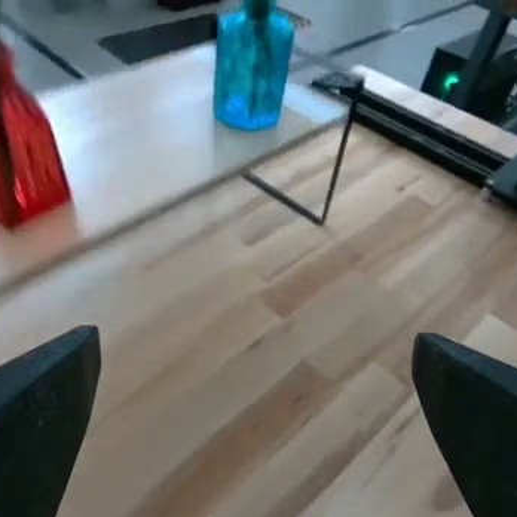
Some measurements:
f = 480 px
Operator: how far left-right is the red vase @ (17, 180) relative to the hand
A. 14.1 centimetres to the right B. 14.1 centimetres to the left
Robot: B
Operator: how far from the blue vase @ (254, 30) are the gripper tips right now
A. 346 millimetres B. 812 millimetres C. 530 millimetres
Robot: A
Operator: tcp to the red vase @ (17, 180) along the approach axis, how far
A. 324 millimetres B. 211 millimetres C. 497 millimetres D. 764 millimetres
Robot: B
